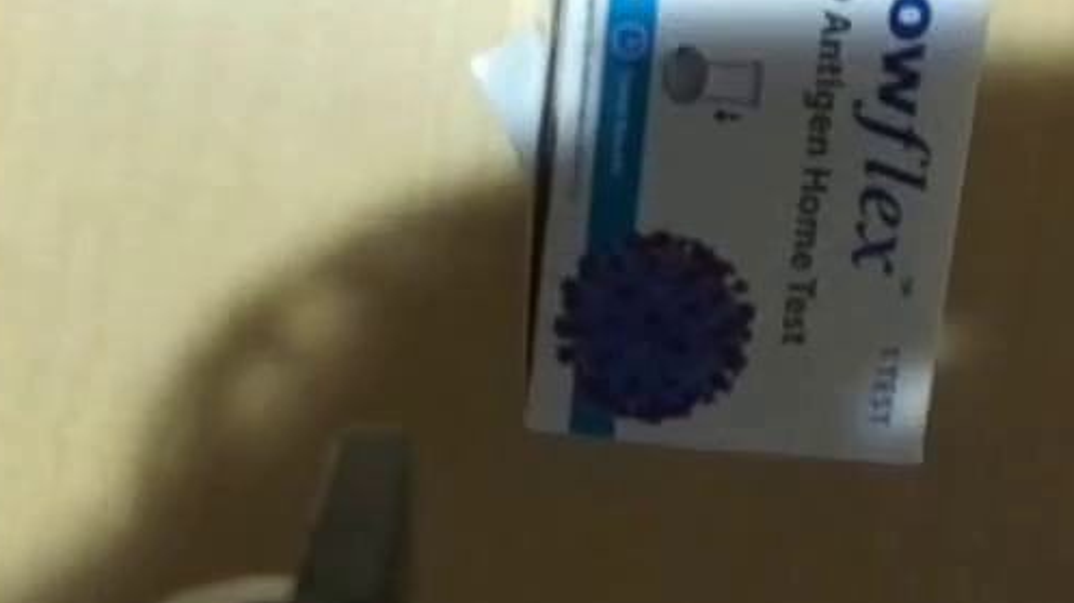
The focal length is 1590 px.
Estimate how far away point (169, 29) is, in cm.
33.2
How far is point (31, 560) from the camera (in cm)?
36.7
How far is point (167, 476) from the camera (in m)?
0.36
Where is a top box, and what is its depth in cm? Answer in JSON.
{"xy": [772, 68], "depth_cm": 32.8}
